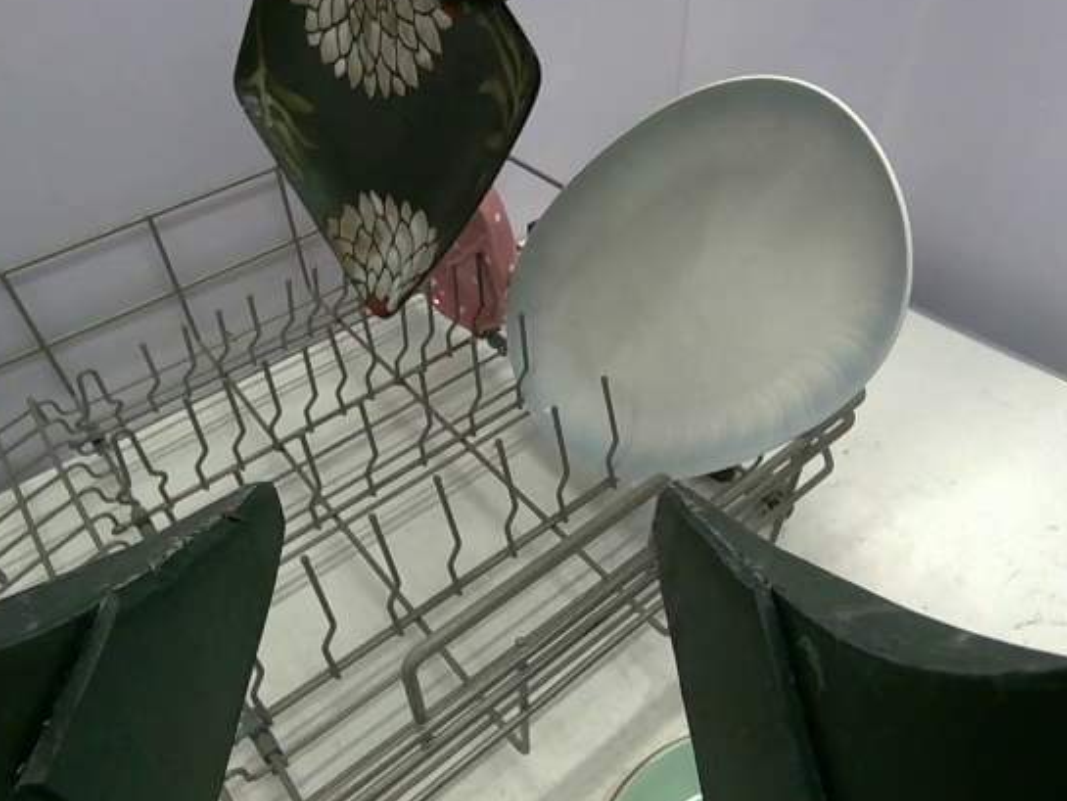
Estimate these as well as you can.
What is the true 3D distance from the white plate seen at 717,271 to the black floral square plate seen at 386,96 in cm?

20.3cm

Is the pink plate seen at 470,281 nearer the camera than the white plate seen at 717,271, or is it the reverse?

The white plate

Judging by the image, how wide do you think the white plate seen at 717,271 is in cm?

18.9cm

